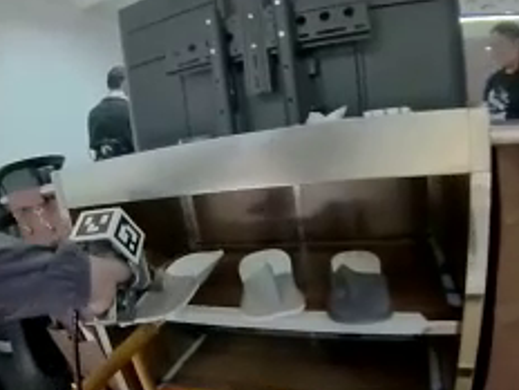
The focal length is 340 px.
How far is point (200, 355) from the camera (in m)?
1.01
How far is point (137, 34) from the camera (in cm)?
112.5
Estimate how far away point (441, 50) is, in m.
0.84
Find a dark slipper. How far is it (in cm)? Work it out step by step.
Pixel: (361, 288)
Endpoints: (329, 288), (388, 288)
Span in pixels = 388 - 329 = 59 px
Physical span ≈ 9.7 cm
Distance from the camera = focal length * physical span / span in pixels = 340 * 9.7 / 59 = 55.9 cm
